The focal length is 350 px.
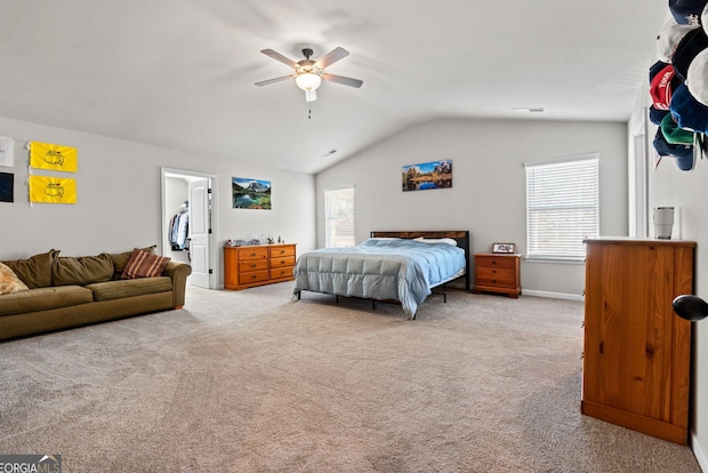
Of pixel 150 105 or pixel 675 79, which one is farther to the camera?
pixel 150 105

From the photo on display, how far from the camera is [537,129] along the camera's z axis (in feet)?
17.5

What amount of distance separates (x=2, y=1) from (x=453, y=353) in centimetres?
444

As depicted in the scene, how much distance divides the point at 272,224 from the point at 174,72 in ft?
12.6

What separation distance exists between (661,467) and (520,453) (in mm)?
599

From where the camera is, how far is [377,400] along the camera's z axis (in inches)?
87.6

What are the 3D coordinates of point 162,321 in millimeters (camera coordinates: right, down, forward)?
(-2252, 1001, 4165)

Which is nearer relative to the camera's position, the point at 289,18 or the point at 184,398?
the point at 184,398

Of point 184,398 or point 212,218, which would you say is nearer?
point 184,398

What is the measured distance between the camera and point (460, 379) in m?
2.51

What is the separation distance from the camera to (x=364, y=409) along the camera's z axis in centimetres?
212

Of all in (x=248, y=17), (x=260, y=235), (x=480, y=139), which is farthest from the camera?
(x=260, y=235)

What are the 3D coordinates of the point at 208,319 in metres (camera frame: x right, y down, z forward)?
(-1.75, 0.99, 4.25)

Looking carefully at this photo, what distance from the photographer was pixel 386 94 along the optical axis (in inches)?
191

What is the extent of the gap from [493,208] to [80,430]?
18.3 ft

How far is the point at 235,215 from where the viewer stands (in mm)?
6642

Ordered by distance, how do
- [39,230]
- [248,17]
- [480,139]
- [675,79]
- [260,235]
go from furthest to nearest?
[260,235] > [480,139] > [39,230] > [248,17] > [675,79]

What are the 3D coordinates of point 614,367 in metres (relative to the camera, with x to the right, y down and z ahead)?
(1.44, 0.72, 1.96)

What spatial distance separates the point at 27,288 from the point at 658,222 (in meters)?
5.65

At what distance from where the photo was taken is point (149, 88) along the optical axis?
4.01 meters

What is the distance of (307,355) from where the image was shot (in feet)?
9.83

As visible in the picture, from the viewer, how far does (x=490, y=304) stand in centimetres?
486

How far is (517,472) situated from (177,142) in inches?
226
